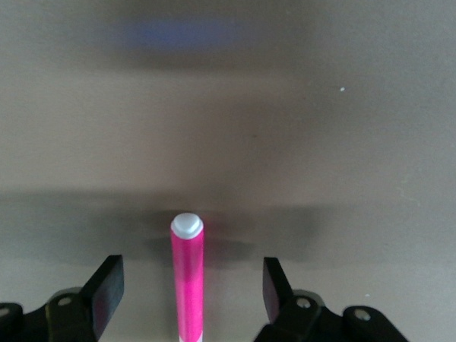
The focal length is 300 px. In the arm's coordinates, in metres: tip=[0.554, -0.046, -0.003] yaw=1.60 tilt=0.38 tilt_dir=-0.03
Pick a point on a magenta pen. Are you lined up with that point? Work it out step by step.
Magenta pen: pixel (188, 282)
Going straight down, the gripper lands at: (195, 267)
Gap right in the image: about -0.003 m
Gap up in the image: about 0.000 m
Image right, in the arm's axes = (cos(yaw), sin(yaw)) = (cos(1.60), sin(1.60)) = (-0.029, 1.000)
Image up, in the arm's axes = (-sin(yaw), cos(yaw)) = (-1.000, -0.029)
Move = gap right * image right + gap up * image up = -0.003 * (-0.029, 1.000) + 0.000 * (-1.000, -0.029) = (0.000, -0.003) m
Target = tip + move = (0.554, -0.046) + (0.000, -0.003) = (0.554, -0.049) m
Length of the move = sqrt(0.000^2 + (-0.003)^2) = 0.003 m
Lined up (within 0.02 m)? 0.003 < 0.02, so yes
